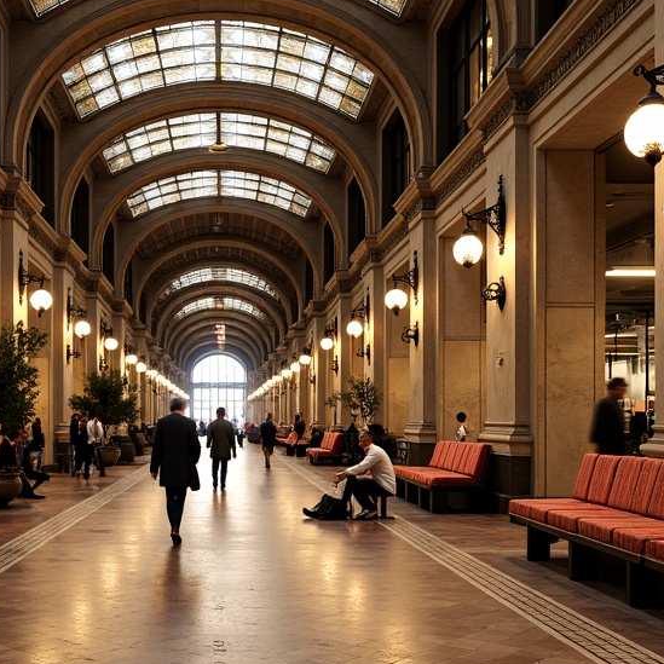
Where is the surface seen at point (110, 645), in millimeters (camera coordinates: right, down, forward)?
(-1302, 1835, 6563)

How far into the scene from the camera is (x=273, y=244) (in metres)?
48.7

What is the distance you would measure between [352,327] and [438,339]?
873 centimetres

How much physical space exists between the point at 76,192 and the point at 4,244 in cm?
1285

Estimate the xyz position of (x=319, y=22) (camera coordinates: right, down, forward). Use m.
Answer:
(-0.24, -6.52, 23.09)

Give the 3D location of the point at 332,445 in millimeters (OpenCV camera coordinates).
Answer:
(-27, 2887, 28806)

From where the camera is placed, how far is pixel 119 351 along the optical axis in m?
39.1

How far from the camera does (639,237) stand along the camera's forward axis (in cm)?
2179

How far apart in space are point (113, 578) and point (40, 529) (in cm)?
411

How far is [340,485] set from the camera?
14801 millimetres

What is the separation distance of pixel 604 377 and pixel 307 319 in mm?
29395

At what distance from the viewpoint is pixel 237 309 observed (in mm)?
73140

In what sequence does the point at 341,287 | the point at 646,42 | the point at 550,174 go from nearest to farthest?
the point at 646,42 → the point at 550,174 → the point at 341,287

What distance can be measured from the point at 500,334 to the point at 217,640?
935 cm

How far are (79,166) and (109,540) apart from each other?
17.8 m

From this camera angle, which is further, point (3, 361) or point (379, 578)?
point (3, 361)

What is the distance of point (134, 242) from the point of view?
40.6 m

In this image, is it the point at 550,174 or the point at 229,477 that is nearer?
the point at 550,174

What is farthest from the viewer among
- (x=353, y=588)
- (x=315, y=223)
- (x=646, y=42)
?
(x=315, y=223)

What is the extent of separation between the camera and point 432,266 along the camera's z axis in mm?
20698

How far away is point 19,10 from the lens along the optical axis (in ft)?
69.0

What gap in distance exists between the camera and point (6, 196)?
20.6 metres

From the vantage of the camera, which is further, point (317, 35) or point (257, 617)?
point (317, 35)
